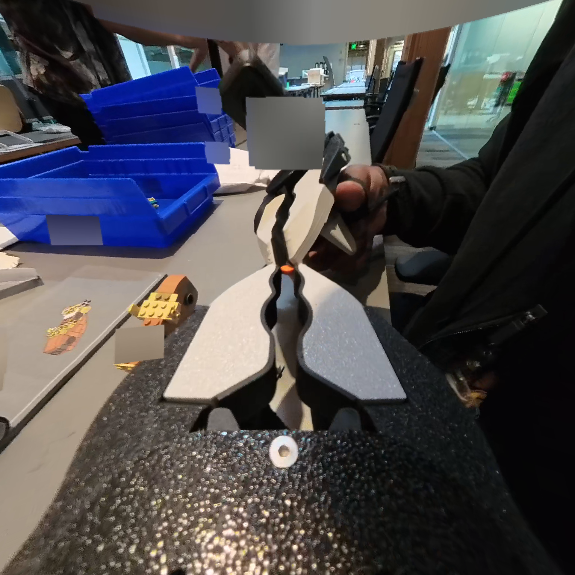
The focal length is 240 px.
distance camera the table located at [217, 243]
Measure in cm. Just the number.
36.6
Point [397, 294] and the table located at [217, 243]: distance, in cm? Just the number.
31.0
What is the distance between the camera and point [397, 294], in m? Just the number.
0.416
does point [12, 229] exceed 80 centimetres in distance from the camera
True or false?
false
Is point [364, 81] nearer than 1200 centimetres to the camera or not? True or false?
true
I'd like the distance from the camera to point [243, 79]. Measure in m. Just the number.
0.181
